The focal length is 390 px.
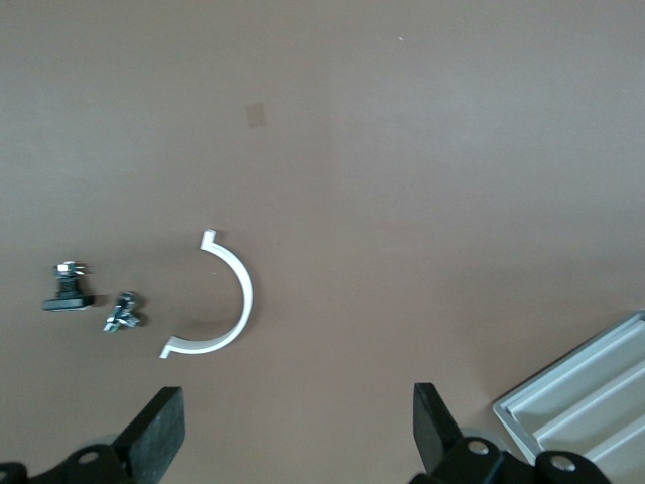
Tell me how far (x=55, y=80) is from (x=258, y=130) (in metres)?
0.26

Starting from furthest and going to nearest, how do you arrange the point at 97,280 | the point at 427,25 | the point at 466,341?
the point at 466,341
the point at 97,280
the point at 427,25

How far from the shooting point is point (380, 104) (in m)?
0.52

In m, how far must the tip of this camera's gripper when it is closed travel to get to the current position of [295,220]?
0.40

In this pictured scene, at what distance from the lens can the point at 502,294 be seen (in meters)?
0.58

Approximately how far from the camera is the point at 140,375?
57.3cm

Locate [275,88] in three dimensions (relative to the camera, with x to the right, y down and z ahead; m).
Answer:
(-0.066, -0.208, 0.512)

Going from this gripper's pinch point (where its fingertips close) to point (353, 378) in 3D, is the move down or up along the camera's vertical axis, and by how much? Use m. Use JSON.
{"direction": "down", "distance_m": 0.139}

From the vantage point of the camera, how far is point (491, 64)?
0.52 metres

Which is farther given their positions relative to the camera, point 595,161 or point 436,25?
point 595,161

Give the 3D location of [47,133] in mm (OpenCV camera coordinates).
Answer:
(-363, -147, 506)

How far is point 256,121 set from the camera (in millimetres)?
519

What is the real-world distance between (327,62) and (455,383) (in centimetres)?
50.7

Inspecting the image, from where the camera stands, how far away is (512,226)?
56.6 centimetres

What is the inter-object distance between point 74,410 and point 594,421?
0.73m

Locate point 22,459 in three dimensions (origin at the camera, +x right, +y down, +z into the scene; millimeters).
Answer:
(-456, 320, 585)

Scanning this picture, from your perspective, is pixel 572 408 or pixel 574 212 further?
pixel 574 212

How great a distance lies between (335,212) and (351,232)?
3.7 centimetres

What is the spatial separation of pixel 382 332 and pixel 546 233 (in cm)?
28.2

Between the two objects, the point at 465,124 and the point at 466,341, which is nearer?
the point at 465,124

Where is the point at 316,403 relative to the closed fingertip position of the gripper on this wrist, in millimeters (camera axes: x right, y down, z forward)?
(-3, 180, 435)

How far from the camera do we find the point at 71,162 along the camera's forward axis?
51.4 centimetres

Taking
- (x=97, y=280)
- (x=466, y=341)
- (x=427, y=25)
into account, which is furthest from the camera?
(x=466, y=341)

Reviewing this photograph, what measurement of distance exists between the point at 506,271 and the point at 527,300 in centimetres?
5.9

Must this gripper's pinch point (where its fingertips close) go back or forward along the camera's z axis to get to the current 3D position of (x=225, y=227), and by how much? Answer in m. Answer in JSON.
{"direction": "forward", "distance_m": 0.377}

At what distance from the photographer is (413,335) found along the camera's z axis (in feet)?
1.93

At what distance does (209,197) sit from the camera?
1.748 feet
